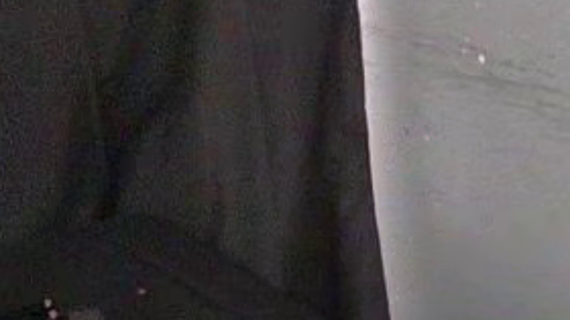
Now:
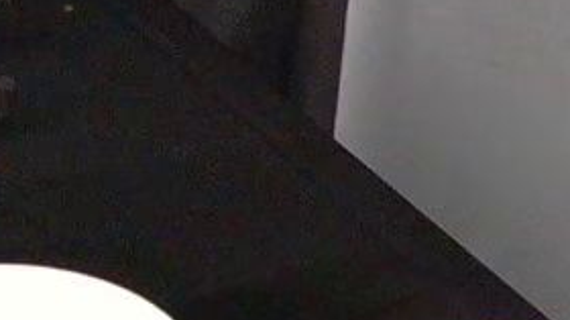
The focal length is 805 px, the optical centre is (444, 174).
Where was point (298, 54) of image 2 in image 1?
[342, 262]
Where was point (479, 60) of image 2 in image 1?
[501, 228]
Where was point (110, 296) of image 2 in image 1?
out of view
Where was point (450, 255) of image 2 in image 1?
out of view
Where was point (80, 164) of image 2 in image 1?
out of view
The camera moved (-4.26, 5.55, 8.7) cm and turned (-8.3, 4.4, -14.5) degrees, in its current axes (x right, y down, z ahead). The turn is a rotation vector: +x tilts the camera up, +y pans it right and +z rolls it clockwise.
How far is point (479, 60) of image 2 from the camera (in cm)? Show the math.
Match in image 1: (501, 228)
Lens distortion: small
With the camera's turn undone = (501, 228) rotated by (8.3, -4.4, 14.5) degrees = (439, 117)
Disparity in y = 117 - 60 = 57 px
Pixels from centre = 117 - 174 = -57 px
Depth = (focal length × move down - pixels from centre × move ahead) / disparity = (805 × 5.55 - (-57) × 8.7) / 57 = (4467.75 - (-495.9)) / 57 = 4963.65 / 57 = 87.1 cm
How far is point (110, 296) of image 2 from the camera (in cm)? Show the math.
Match in image 1: out of view, so can't triangulate
Estimated depth ≈ 28.1 cm
